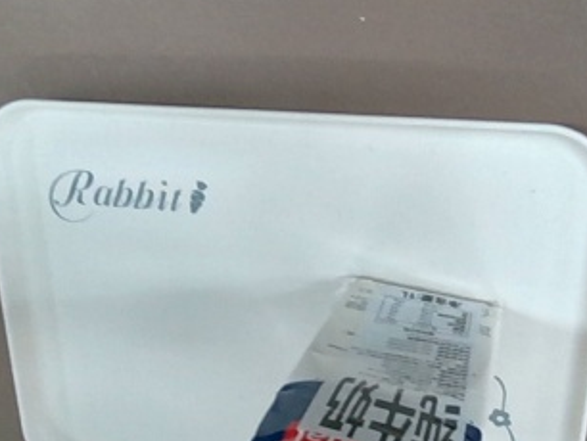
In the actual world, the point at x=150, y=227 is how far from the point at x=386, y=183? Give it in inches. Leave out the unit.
4.8
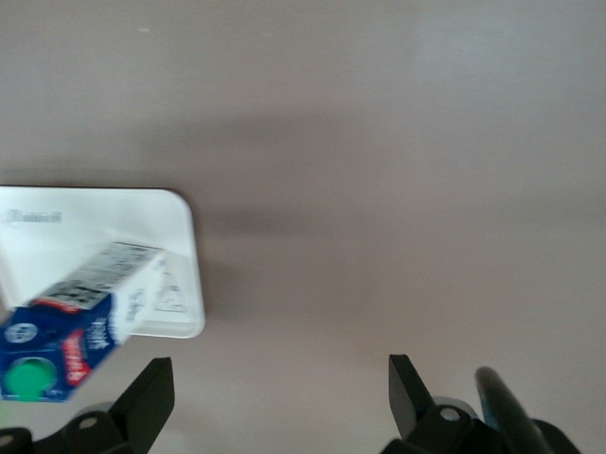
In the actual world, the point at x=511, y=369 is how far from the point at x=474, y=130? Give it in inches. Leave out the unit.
12.7
